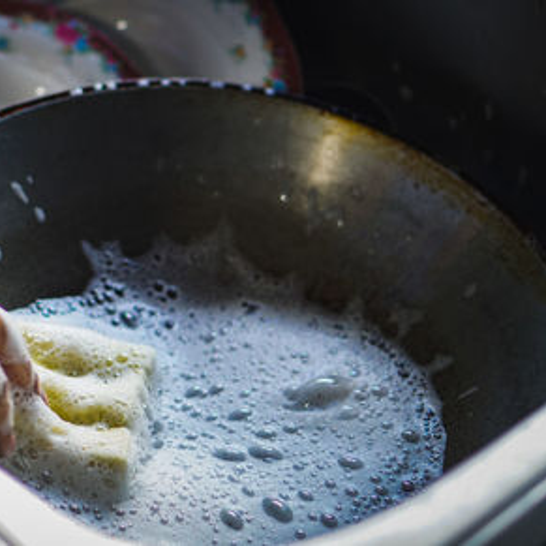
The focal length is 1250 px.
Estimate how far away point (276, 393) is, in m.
0.66
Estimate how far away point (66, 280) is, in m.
0.72
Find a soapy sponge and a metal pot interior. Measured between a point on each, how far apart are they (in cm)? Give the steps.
Soapy sponge: pixel (83, 408), depth ≈ 62.4 cm
Metal pot interior: pixel (276, 224), depth ≈ 72.4 cm
Gap in the image plane ≈ 14.5 cm
Depth gap = 72.4 − 62.4 = 10.0 cm
Total distance = √(gap in the image plane² + depth gap²) = √(14.5² + 10.0²) = 17.6 cm
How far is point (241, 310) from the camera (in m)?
0.72
